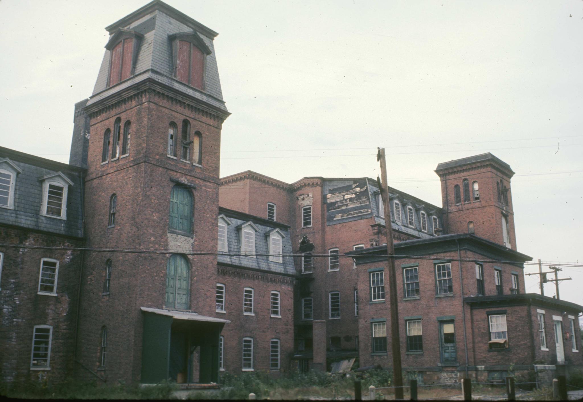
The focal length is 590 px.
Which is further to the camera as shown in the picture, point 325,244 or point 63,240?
point 325,244

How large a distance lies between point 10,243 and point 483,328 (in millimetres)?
23414

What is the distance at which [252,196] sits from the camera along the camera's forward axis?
47.3m

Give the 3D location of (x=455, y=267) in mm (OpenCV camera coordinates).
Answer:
(8976, 3633, 32438)

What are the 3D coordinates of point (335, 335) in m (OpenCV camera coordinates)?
(3.24, 9.82, 43.22)

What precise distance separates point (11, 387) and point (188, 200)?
1156 cm

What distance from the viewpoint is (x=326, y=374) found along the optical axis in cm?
3164

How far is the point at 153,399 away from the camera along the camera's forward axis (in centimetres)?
2041

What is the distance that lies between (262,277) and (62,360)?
13374 mm

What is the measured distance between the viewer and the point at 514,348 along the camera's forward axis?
29.5 metres

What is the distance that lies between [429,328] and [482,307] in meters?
3.17

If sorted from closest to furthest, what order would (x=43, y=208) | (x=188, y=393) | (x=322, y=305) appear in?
(x=188, y=393) < (x=43, y=208) < (x=322, y=305)

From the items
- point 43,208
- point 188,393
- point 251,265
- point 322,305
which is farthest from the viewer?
point 322,305

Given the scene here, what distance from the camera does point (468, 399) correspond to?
18234mm

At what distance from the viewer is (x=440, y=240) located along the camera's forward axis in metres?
32.9

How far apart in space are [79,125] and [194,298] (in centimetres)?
1386

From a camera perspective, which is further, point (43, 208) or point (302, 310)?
point (302, 310)

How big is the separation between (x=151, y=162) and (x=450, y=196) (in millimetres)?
33229

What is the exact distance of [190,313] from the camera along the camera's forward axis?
2862cm

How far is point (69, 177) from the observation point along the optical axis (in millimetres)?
30594

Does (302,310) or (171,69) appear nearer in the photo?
(171,69)

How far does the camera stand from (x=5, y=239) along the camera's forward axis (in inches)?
1038

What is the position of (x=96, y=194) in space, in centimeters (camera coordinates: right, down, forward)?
(-996, -36, 3022)
